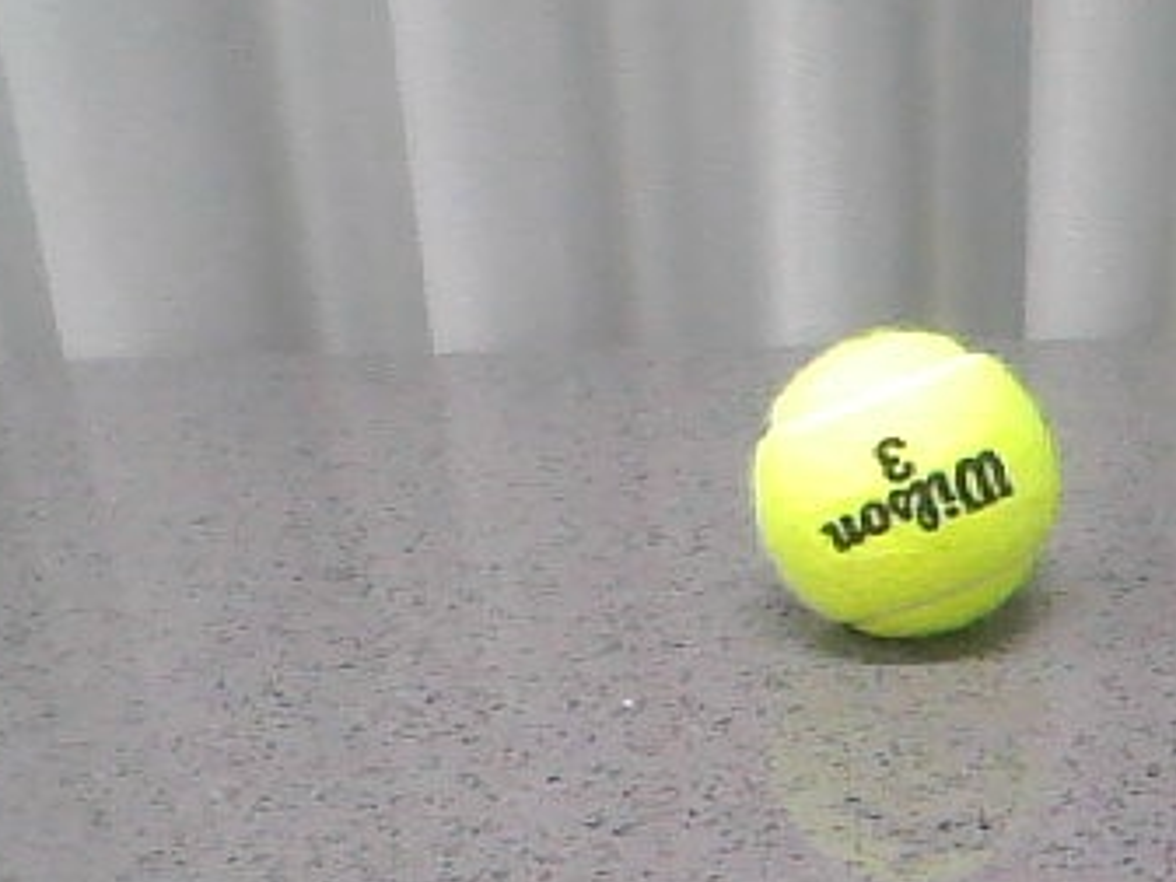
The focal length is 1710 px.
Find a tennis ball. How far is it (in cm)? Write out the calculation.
Pixel: (908, 467)
Edge pixels: (845, 625), (961, 347)
Apparent size = √((961 - 845)² + (625 - 347)²) = 301 px
Actual size ≈ 6.4 cm
Distance = focal length × actual size / apparent size = 1710 × 6.4 / 301 = 36.4 cm
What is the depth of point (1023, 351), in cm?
62.0
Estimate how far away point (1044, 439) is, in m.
0.369
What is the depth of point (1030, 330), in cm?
64.6
